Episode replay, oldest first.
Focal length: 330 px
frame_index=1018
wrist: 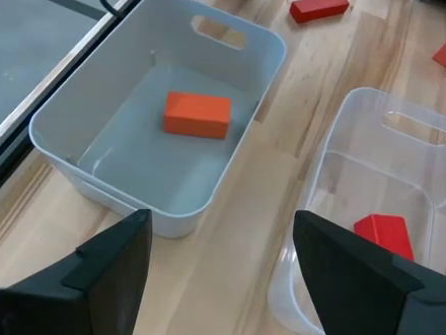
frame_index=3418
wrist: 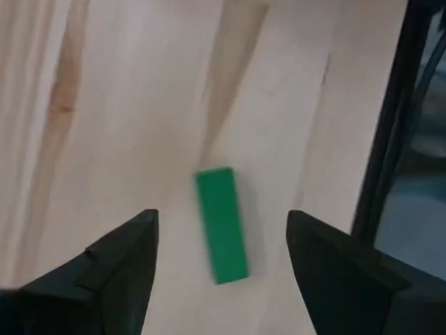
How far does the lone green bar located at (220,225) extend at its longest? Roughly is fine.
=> Roughly 0.08m
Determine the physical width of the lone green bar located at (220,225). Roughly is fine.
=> Roughly 0.03m
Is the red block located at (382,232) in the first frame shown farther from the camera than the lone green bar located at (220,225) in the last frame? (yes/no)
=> Yes
